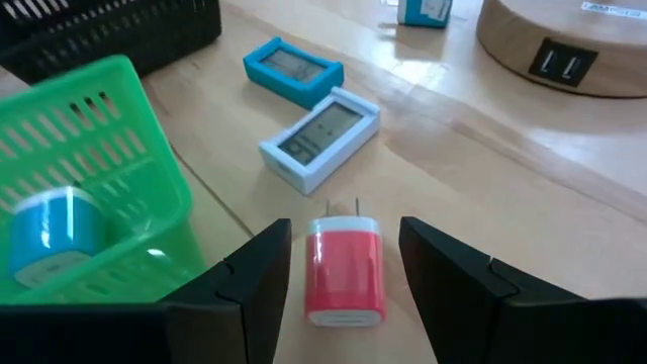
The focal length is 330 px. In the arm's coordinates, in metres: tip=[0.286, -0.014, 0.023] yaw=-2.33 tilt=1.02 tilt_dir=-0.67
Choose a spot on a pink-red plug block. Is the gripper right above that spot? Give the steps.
Pink-red plug block: at (346, 279)
Spot straight below the gripper: (355, 253)
Offset right in the image ≈ -0.004 m
Offset up in the image ≈ -0.009 m
Image right, in the arm's axes = (cos(yaw), sin(yaw)) = (cos(-2.33), sin(-2.33)) = (-0.688, -0.725)
Image up, in the arm's axes = (-sin(yaw), cos(yaw)) = (0.725, -0.688)
Move = offset right × image right + offset up × image up = -0.004 × (-0.688, -0.725) + (-0.009) × (0.725, -0.688) = (-0.004, 0.009) m
Goal = tip + move = (0.286, -0.014) + (-0.004, 0.009) = (0.282, -0.005) m
Length of the move = √((-0.004)² + 0.009²) = 0.010 m
Lined up (within 0.02 m)? 0.010 < 0.02, so yes
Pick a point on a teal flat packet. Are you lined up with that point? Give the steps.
Teal flat packet: at (293, 72)
Spot straight below the gripper: (355, 253)
Offset right in the image ≈ -0.034 m
Offset up in the image ≈ 0.137 m
Image right, in the arm's axes = (cos(yaw), sin(yaw)) = (cos(-2.33), sin(-2.33)) = (-0.688, -0.725)
Image up, in the arm's axes = (-sin(yaw), cos(yaw)) = (0.725, -0.688)
Move = offset right × image right + offset up × image up = -0.034 × (-0.688, -0.725) + 0.137 × (0.725, -0.688) = (0.123, -0.070) m
Goal = tip + move = (0.286, -0.014) + (0.123, -0.070) = (0.409, -0.084) m
Length of the move = √(0.123² + (-0.070)²) = 0.142 m
Lined up (within 0.02 m)? 0.142 ≥ 0.02, so no
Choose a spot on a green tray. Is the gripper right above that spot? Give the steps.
Green tray: at (81, 130)
Spot straight below the gripper: (355, 253)
Offset right in the image ≈ -0.132 m
Offset up in the image ≈ 0.066 m
Image right, in the arm's axes = (cos(yaw), sin(yaw)) = (cos(-2.33), sin(-2.33)) = (-0.688, -0.725)
Image up, in the arm's axes = (-sin(yaw), cos(yaw)) = (0.725, -0.688)
Move = offset right × image right + offset up × image up = -0.132 × (-0.688, -0.725) + 0.066 × (0.725, -0.688) = (0.139, 0.050) m
Goal = tip + move = (0.286, -0.014) + (0.139, 0.050) = (0.425, 0.036) m
Length of the move = √(0.139² + 0.050²) = 0.148 m
Lined up (within 0.02 m)? 0.148 ≥ 0.02, so no
